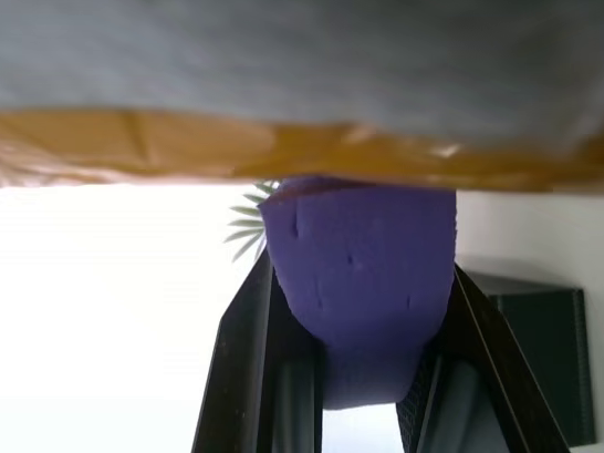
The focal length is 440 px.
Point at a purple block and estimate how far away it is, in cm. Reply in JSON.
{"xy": [363, 253], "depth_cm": 5.9}
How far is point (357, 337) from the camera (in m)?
0.062
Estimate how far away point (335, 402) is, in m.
0.070
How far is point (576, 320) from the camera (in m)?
0.355
